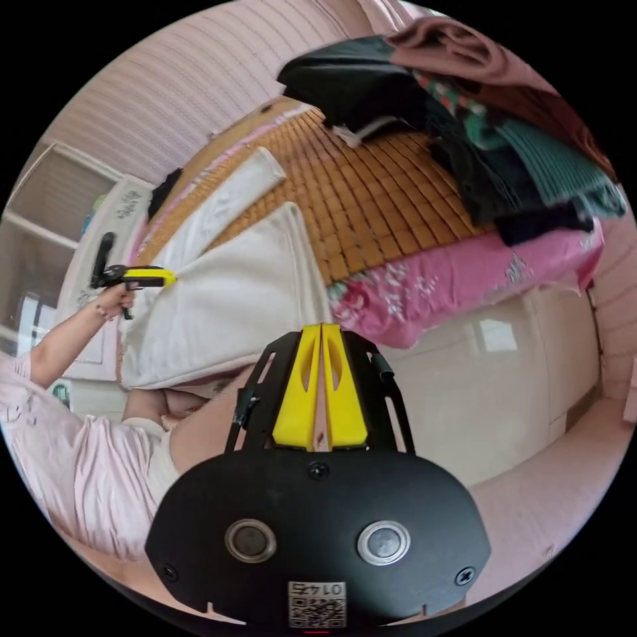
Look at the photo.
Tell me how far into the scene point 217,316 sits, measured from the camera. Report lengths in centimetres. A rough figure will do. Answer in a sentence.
In this image, the depth of point 217,316 is roughly 35 centimetres.

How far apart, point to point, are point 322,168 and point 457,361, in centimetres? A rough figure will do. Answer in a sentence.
A straight line from point 322,168 to point 457,361 would be 80 centimetres long.

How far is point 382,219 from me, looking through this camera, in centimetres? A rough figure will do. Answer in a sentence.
From the viewpoint of this photo, point 382,219 is 25 centimetres away.

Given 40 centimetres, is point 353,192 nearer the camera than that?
yes

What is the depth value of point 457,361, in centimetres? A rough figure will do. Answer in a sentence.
Point 457,361 appears at a camera distance of 63 centimetres.

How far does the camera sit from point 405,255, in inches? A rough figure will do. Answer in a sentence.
Point 405,255 appears at a camera distance of 9 inches.

